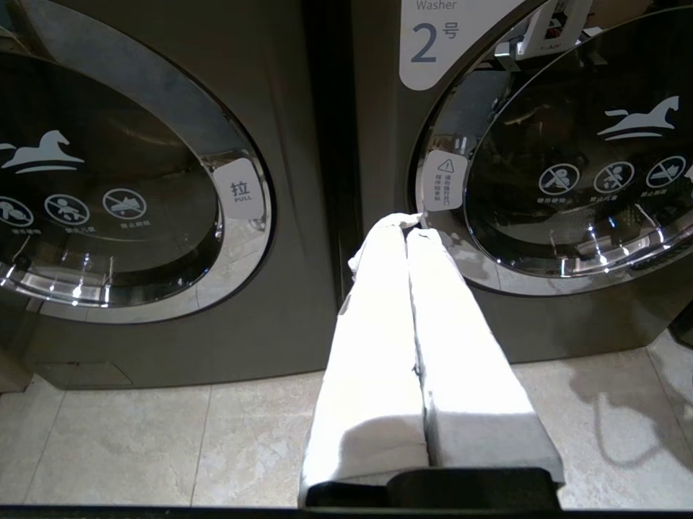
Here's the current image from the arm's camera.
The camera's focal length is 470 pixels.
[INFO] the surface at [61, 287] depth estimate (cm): 74.8
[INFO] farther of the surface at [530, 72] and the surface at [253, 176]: surface at [253, 176]
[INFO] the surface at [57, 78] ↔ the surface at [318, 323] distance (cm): 57.1
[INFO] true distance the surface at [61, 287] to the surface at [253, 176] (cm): 38.4
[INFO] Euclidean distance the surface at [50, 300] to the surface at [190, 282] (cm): 21.6
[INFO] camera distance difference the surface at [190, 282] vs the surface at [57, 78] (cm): 26.2
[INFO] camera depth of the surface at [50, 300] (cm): 75.3
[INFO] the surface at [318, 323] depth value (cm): 91.3
